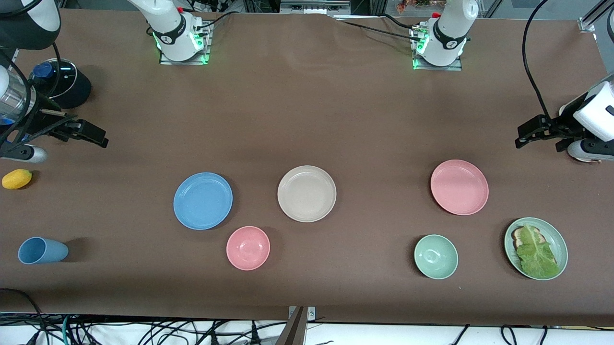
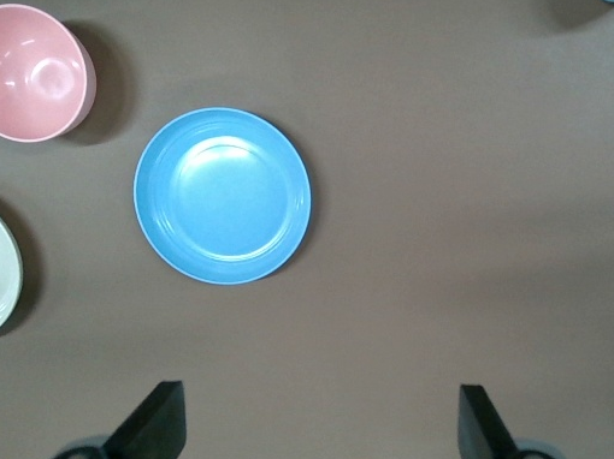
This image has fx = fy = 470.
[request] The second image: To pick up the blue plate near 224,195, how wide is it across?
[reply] 0.201 m
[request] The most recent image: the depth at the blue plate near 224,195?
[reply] 0.536 m
